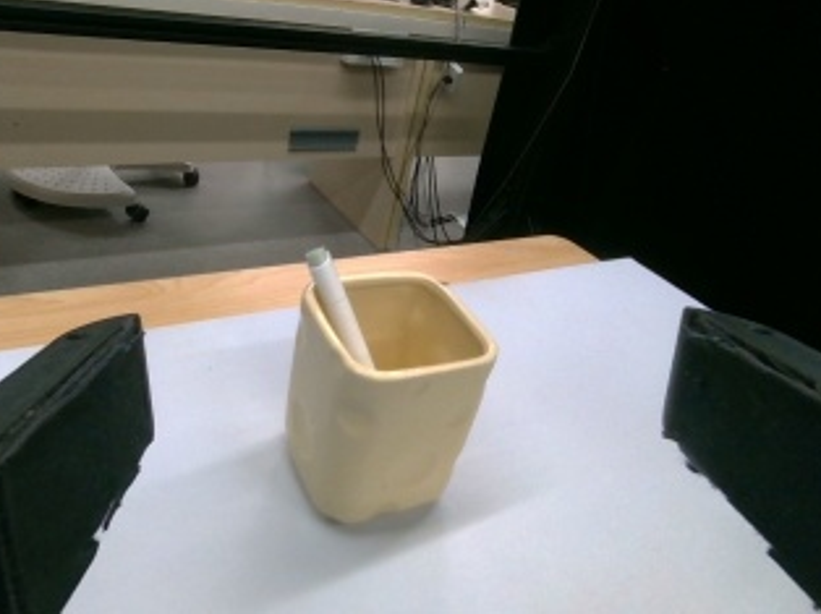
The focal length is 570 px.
- The cup and the wooden desk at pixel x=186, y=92: which one is nearer to the camera? Return JSON.
- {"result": "cup"}
- Quick question, how long is the cup? (Unit: inches) Return JSON.
- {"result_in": 5.2}
- 9 in wide hole, the cup pass or not
Return JSON.
- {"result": true}
